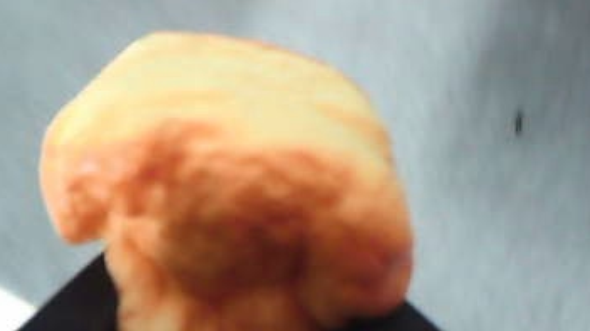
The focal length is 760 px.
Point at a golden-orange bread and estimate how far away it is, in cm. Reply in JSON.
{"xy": [229, 168], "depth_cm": 8.0}
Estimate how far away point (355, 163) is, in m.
0.08
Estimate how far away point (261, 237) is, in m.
0.08
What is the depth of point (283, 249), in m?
0.08
